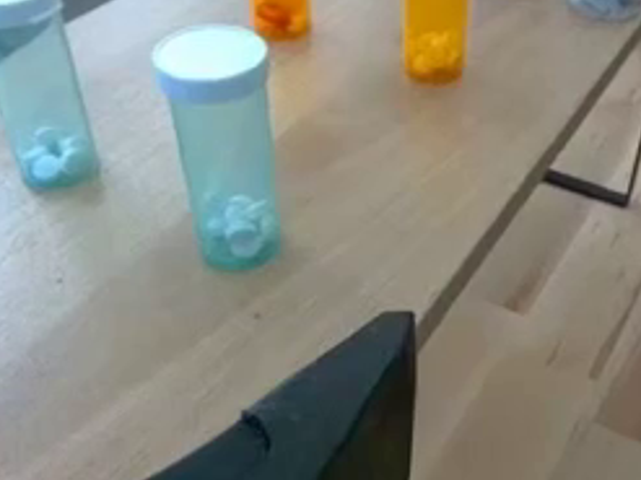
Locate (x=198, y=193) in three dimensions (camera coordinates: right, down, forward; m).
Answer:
(-0.030, -0.012, 0.226)

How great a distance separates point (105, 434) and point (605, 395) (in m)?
0.248

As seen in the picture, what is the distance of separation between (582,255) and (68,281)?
11.41 inches

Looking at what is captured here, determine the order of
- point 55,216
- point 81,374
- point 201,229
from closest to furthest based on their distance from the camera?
point 81,374 < point 201,229 < point 55,216

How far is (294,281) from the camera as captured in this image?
0.234 m

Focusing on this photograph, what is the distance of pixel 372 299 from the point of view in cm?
22.7

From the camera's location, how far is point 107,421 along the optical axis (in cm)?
20.4

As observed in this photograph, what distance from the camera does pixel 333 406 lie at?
78mm

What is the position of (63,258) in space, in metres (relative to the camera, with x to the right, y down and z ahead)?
(-0.068, 0.005, 0.246)

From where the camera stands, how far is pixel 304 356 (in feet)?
0.701

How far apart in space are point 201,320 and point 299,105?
102mm

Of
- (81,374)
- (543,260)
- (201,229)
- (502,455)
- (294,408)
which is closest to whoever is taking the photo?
(294,408)

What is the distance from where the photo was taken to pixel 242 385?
0.208 m

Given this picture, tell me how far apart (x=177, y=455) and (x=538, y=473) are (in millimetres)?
200

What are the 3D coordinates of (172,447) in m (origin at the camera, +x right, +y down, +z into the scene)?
(-0.031, 0.046, 0.197)

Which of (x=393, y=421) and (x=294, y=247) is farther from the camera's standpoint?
(x=294, y=247)

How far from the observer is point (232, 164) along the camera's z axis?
219 mm

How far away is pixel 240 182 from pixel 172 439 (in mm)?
65

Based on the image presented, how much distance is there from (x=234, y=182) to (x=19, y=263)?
2.59 inches

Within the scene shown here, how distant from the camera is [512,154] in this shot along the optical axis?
10.71 inches

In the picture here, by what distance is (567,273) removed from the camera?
0.433 m

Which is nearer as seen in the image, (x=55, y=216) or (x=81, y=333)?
(x=81, y=333)

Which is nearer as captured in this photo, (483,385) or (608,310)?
(483,385)
